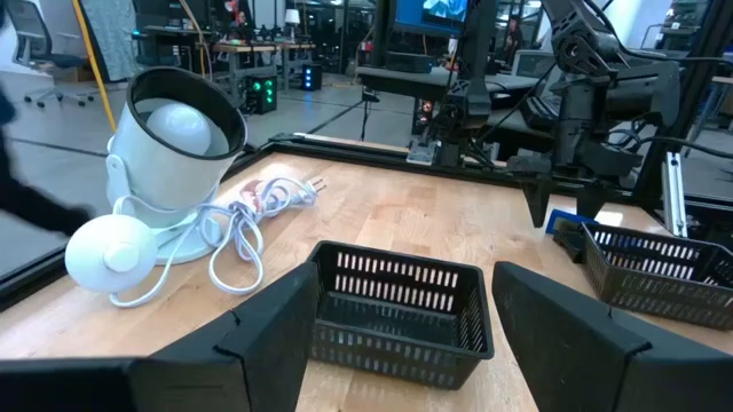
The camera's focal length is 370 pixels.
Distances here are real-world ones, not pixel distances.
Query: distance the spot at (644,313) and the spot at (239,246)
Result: Approx. 441 mm.
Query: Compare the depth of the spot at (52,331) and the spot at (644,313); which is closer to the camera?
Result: The spot at (52,331).
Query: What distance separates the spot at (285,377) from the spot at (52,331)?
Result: Approx. 335 mm.
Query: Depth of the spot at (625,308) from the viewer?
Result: Approx. 386 mm.
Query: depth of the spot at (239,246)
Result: Approx. 421 mm.
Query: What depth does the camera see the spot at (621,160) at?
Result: Approx. 456 mm.
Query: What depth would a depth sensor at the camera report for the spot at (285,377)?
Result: Approx. 78 mm.
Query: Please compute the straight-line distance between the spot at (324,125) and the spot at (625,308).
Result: Approx. 3139 mm.
